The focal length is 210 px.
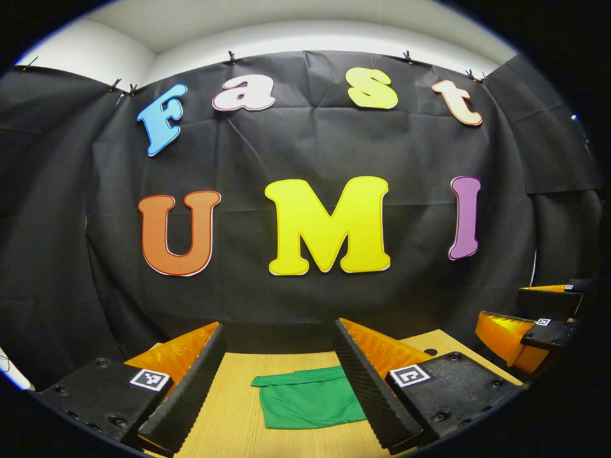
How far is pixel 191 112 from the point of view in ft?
1.40

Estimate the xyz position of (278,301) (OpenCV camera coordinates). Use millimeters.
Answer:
(-63, 202, 468)

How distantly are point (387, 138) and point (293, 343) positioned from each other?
2.293 feet

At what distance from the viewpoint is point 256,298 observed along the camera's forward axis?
46.1 cm

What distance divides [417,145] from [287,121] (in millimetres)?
390

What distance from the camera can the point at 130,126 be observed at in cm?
39.4

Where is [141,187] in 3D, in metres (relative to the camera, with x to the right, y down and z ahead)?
(-0.447, -0.133, 0.417)

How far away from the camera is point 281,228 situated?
1.514 feet

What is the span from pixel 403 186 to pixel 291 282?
1.349ft

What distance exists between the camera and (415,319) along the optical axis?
0.55 metres

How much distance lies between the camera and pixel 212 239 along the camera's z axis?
0.45 metres

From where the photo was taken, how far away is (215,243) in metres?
0.45

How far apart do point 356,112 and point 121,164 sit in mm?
715

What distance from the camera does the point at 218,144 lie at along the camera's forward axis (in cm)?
44.4

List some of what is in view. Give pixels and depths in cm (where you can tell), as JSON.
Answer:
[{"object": "wooden table", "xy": [234, 425]}, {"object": "green shirt", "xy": [305, 400]}, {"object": "black cloth wall", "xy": [285, 305], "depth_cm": 47.1}]
